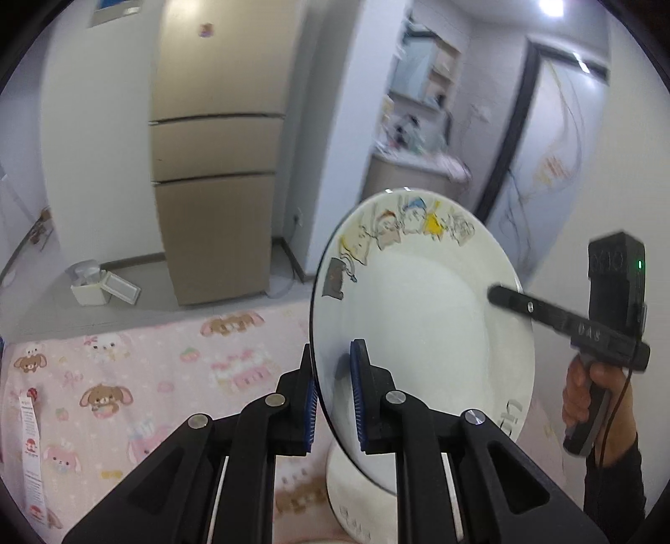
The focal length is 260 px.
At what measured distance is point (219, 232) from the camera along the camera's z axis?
104.9 centimetres

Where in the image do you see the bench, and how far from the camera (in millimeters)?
(126,377), 254 millimeters

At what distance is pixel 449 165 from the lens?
1.51 meters

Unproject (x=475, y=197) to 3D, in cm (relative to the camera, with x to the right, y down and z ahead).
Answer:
(106.8, -64.9, 167.5)

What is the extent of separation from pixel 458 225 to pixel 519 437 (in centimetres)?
38.6

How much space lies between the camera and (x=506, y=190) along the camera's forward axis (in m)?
1.48

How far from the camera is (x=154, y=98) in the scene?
21.77 inches

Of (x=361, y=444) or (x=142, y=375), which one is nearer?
(x=361, y=444)

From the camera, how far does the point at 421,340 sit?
161 mm

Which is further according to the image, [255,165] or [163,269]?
[163,269]

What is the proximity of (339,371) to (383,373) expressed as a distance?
1.04 inches

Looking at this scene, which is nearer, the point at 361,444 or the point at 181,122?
the point at 361,444

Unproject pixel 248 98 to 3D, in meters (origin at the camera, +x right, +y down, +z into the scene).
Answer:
(-0.315, -0.678, 0.729)

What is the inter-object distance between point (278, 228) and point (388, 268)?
1.73 metres

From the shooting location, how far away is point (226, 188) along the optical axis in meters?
0.93

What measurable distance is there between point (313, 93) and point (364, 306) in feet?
4.71

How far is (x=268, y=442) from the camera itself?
0.06 m

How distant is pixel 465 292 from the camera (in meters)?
0.19
